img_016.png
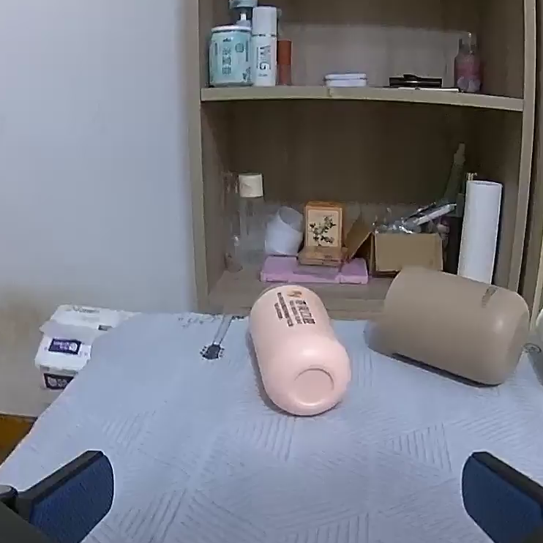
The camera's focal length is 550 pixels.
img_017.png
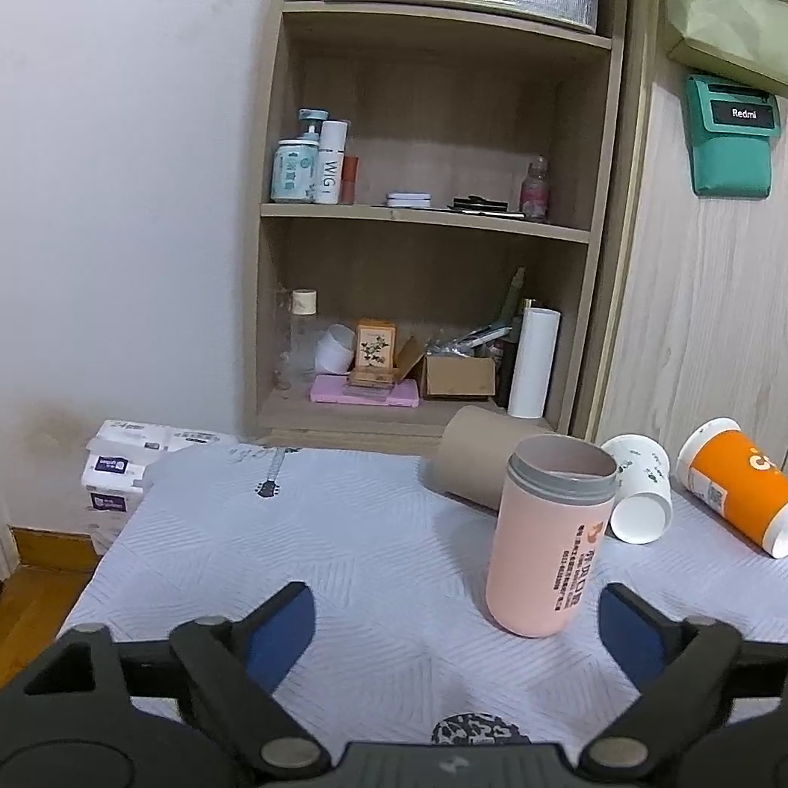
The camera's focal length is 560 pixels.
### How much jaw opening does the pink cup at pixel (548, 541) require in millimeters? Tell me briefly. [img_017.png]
The true width of the pink cup at pixel (548, 541) is 59 mm.

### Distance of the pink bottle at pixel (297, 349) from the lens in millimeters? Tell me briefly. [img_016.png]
The depth of the pink bottle at pixel (297, 349) is 355 mm.

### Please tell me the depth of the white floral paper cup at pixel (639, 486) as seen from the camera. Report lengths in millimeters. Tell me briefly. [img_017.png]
The white floral paper cup at pixel (639, 486) lies at roughly 422 mm from the camera.

